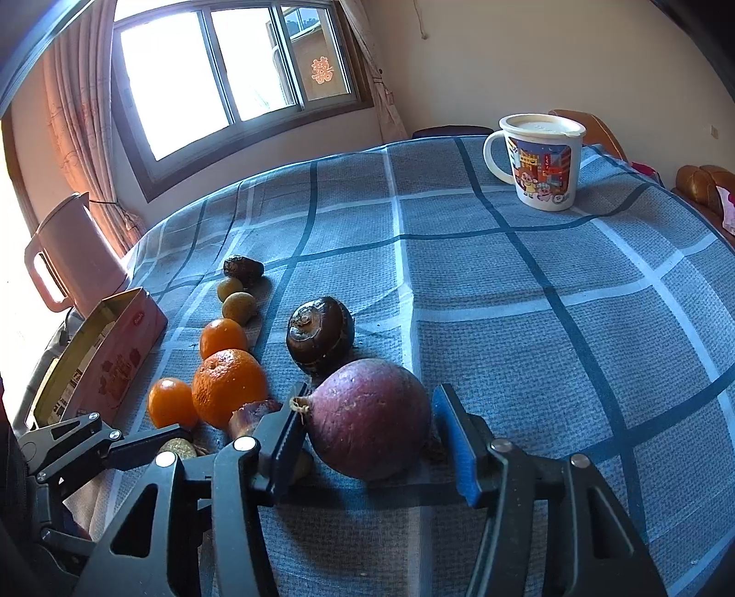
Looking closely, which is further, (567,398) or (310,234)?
(310,234)

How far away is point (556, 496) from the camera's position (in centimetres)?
5.6

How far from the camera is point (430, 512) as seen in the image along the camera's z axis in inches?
3.61

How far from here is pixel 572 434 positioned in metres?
0.10

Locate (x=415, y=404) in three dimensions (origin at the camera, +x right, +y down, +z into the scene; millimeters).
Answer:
(15, 30, 92)

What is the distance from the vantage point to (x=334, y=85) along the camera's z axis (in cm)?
160.6

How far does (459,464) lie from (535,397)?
7.0 cm

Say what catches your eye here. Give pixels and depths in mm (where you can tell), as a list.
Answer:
- round purple fruit (370, 424): 85 mm
- blue checked tablecloth (528, 322): 155 mm
- pink kettle (69, 256)
- white cartoon mug (542, 160): 208 mm

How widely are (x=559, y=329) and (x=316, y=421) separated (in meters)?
0.15

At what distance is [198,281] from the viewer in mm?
294

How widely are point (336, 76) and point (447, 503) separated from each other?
2455mm

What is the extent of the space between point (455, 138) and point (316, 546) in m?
0.44

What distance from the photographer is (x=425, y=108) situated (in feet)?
6.13

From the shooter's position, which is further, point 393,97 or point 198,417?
point 393,97

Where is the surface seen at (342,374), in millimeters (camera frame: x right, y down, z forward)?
(-10, 21, 102)

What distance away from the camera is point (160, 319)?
238 millimetres

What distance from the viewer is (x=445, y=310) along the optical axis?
17.5 cm

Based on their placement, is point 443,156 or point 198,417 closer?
point 198,417
